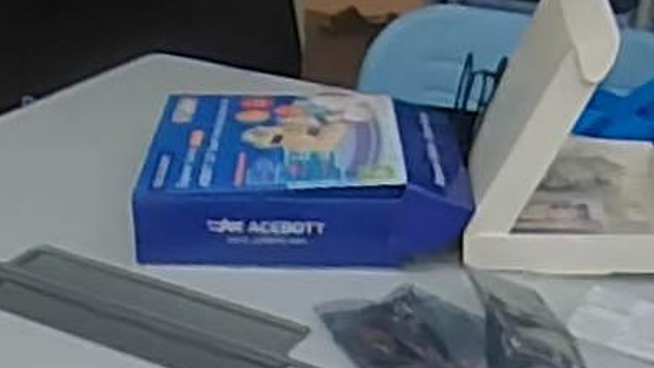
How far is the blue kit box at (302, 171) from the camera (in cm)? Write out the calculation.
Opposite edges: (131, 196), (472, 196)
Actual size: about 27.4 cm
Apparent size = 472 - 131 = 341 px
Focal length: about 1100 px
Distance = focal length * actual size / apparent size = 1100 * 27.4 / 341 = 88.4 cm
